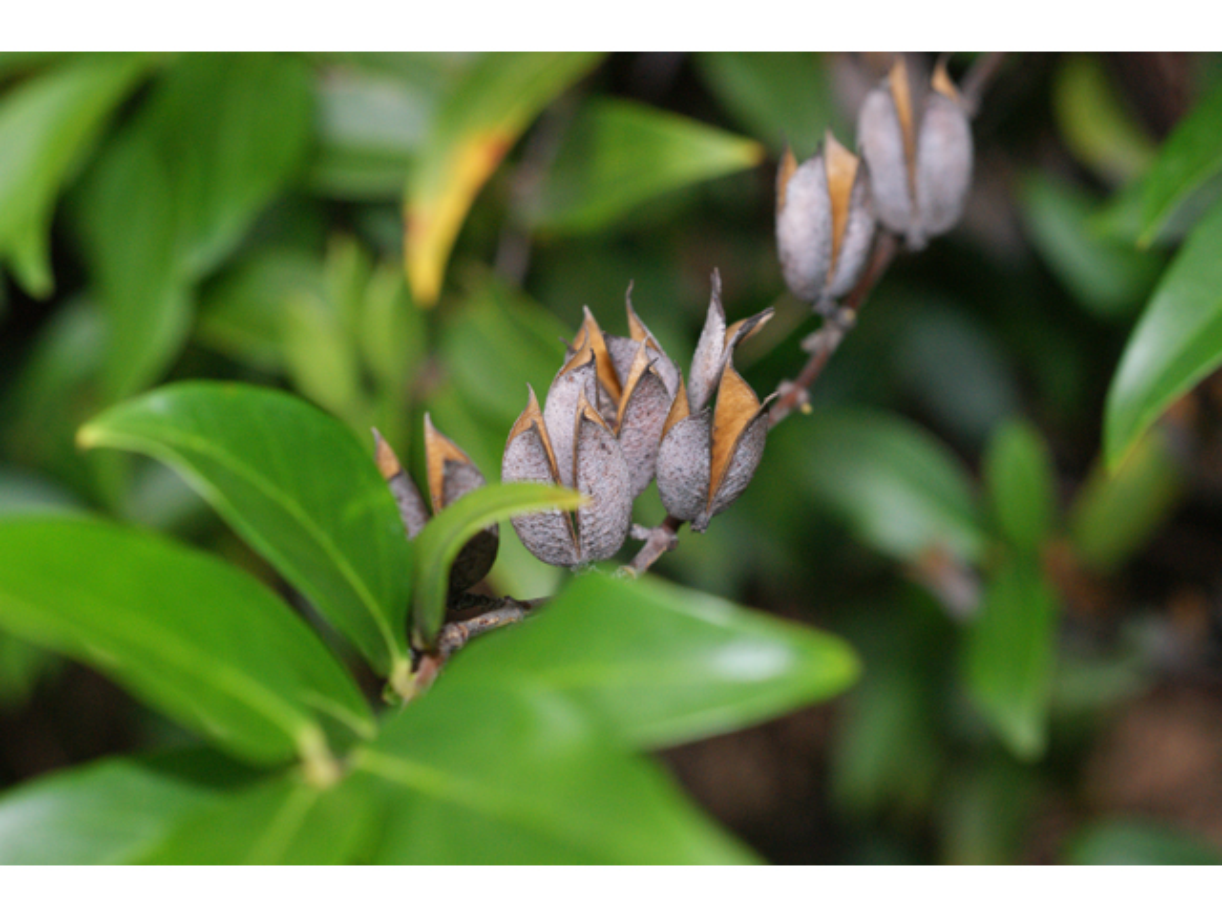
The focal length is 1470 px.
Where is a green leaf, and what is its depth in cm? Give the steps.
Pixel: (661, 658)
Opposite edges: (470, 646), (856, 673)
Apparent size = √((856 − 470)² + (673 − 646)²) = 387 px
Actual size ≈ 2.7 cm
Depth = focal length × actual size ÷ apparent size = 1470 × 2.7 ÷ 387 = 10.3 cm
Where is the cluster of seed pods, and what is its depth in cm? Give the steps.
Pixel: (875, 186)
Opposite edges: (785, 281), (959, 96)
Apparent size = √((959 − 785)² + (281 − 96)²) = 254 px
Actual size ≈ 2.4 cm
Depth = focal length × actual size ÷ apparent size = 1470 × 2.4 ÷ 254 = 13.9 cm
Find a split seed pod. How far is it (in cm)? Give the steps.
Pixel: (715, 430)
Opposite edges: (694, 530), (718, 277)
Apparent size = √((718 − 694)² + (530 − 277)²) = 254 px
Actual size ≈ 2.0 cm
Depth = focal length × actual size ÷ apparent size = 1470 × 2.0 ÷ 254 = 11.6 cm
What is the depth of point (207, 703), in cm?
11.0
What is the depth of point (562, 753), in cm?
9.9
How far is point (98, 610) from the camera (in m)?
0.11
